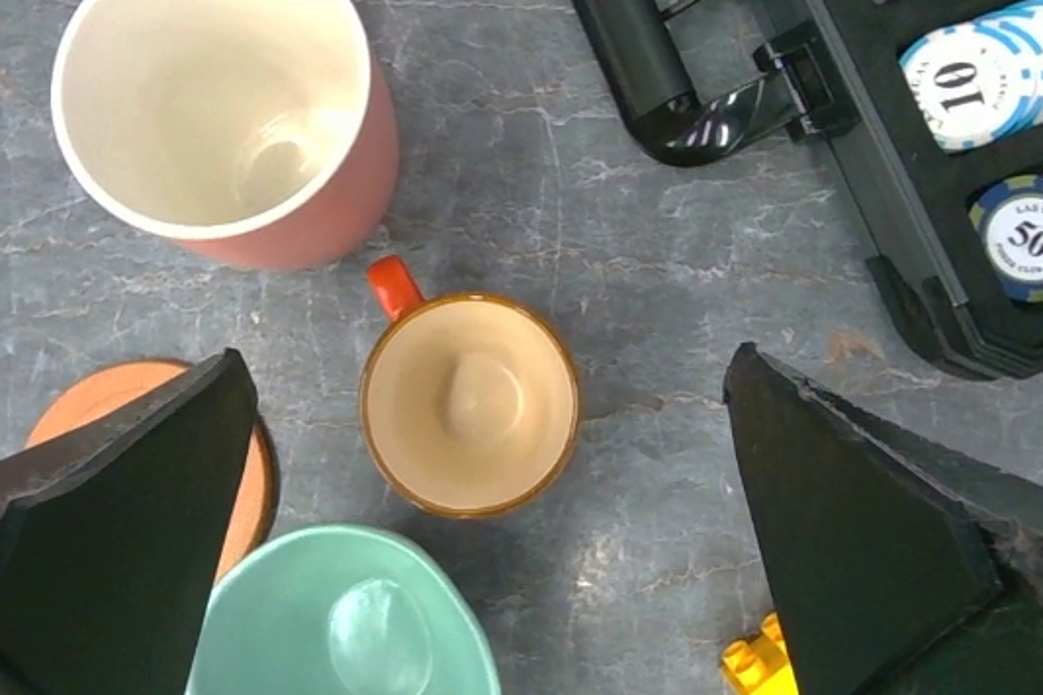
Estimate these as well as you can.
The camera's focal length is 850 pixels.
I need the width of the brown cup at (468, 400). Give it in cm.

~6.3 centimeters

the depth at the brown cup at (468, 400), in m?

~0.295 meters

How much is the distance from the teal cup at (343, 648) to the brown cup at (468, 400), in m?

~0.094 meters

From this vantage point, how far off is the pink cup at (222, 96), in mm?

~281 millimeters

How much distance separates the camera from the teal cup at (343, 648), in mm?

~285 millimeters

